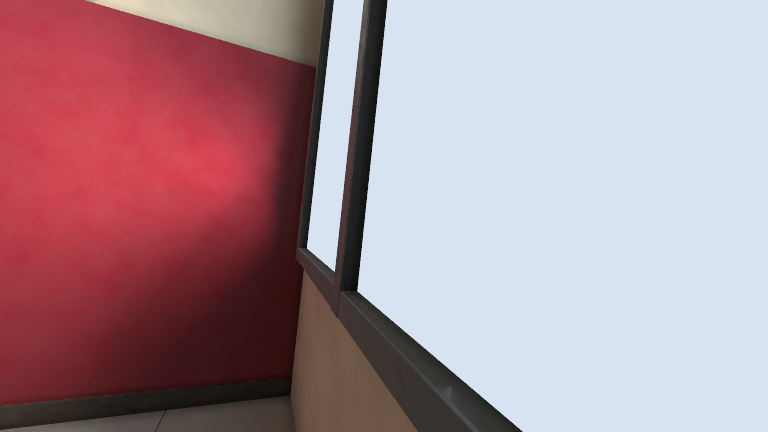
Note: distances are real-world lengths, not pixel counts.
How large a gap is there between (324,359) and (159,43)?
1.008 m

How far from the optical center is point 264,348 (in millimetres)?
998

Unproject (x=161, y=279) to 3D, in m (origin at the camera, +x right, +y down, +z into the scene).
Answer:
(-0.666, 0.190, 0.886)

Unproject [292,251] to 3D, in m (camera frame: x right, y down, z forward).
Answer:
(-0.318, 0.123, 1.028)

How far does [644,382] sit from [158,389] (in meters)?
1.187

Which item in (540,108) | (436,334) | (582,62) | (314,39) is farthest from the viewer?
(314,39)

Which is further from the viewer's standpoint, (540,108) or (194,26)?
(194,26)

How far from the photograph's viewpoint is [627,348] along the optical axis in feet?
0.393

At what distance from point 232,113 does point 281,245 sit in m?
0.456

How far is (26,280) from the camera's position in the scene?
77.6 cm

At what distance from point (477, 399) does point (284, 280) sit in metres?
0.931

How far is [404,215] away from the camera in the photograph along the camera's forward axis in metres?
0.321

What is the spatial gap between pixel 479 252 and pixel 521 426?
100 mm

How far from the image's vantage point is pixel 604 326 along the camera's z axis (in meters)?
0.128

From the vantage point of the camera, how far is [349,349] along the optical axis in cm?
48.4

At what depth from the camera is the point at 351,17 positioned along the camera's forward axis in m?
0.686

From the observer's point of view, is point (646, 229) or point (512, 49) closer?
point (646, 229)

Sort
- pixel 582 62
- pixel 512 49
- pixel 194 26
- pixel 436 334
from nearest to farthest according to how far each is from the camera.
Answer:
pixel 582 62, pixel 512 49, pixel 436 334, pixel 194 26

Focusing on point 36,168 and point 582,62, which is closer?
point 582,62

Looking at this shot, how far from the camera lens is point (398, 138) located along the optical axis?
14.10 inches

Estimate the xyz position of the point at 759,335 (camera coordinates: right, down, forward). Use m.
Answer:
(0.113, 0.036, 0.089)

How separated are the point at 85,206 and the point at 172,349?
476 millimetres

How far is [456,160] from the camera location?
242mm
